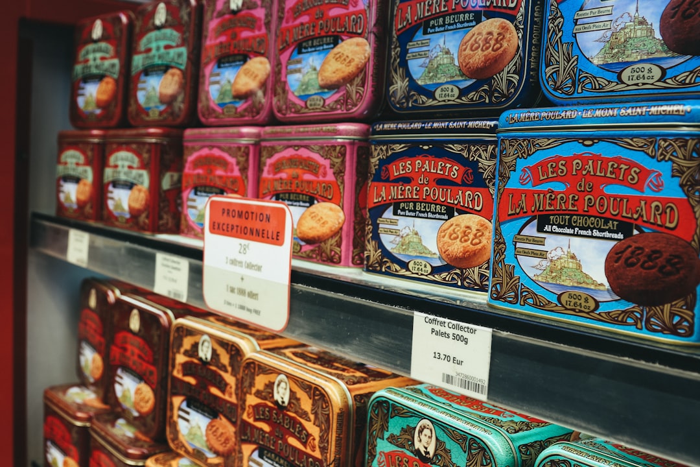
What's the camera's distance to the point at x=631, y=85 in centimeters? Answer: approx. 86.9 cm
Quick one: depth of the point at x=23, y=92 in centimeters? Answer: approx. 171.6 cm
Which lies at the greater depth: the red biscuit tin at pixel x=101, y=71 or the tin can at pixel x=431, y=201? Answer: the red biscuit tin
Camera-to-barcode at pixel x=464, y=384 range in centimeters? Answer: approx. 87.5 cm
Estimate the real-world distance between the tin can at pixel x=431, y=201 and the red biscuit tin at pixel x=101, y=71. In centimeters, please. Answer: approx. 79.2 cm
